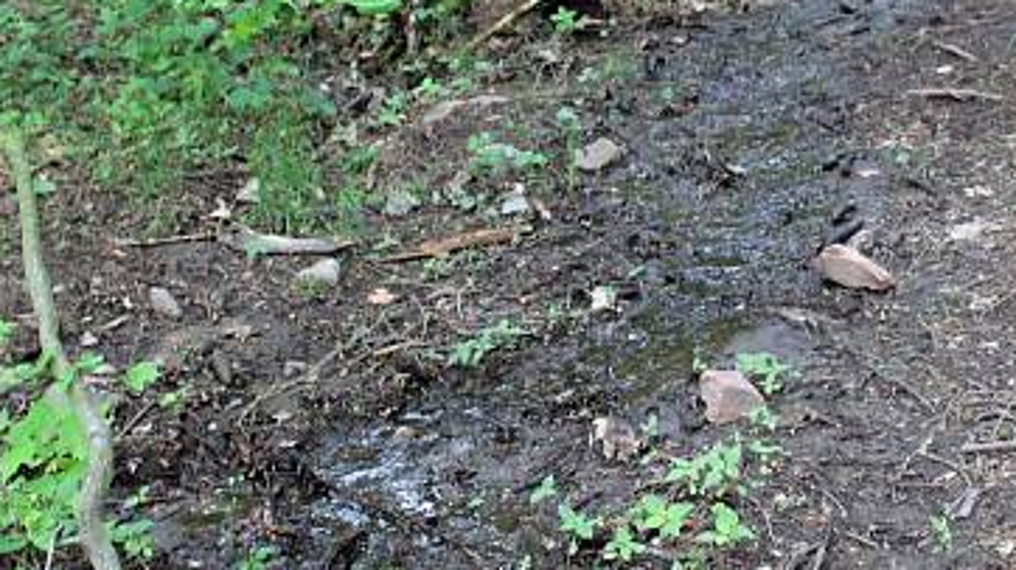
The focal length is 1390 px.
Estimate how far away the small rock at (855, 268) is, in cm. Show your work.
Edges: (817, 256), (895, 284)
True size ~ 29.2 cm
Size in pixels = sqrt((895 - 817)**2 + (284 - 256)**2) = 83 px
Distance = focal length * true size / size in pixels = 1390 * 29.2 / 83 = 489.0 cm
